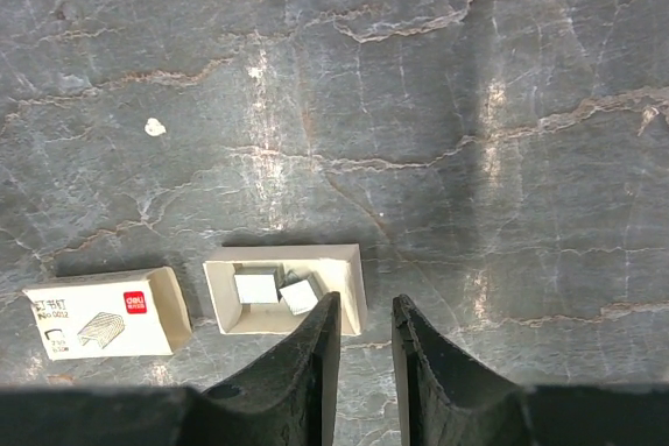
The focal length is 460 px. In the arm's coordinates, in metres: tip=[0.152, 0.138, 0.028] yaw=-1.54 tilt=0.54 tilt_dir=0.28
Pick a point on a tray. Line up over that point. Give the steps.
Tray: at (346, 287)
Where the gripper would land: (372, 280)
Error right in the image ≈ -0.008 m
Error up in the image ≈ 0.001 m
Image right, in the arm's axes = (cos(yaw), sin(yaw)) = (cos(-1.54), sin(-1.54)) = (0.031, -1.000)
Image up, in the arm's axes = (-sin(yaw), cos(yaw)) = (1.000, 0.031)
Move = error right · image right + error up · image up = -0.008 · (0.031, -1.000) + 0.001 · (1.000, 0.031) = (0.001, 0.008) m
Target = tip + move = (0.152, 0.138) + (0.001, 0.008) = (0.153, 0.146) m
Length of the move = √(0.001² + 0.008²) = 0.008 m
Lined up already (within 0.02 m)? 0.008 < 0.02, so yes
